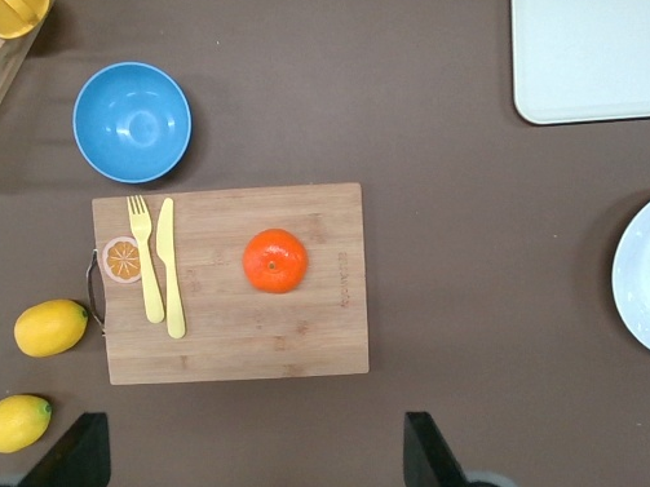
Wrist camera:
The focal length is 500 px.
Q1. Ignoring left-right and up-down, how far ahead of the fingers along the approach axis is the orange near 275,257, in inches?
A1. 16 inches.

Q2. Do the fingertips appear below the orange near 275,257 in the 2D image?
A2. Yes.

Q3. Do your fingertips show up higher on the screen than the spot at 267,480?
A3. Yes.

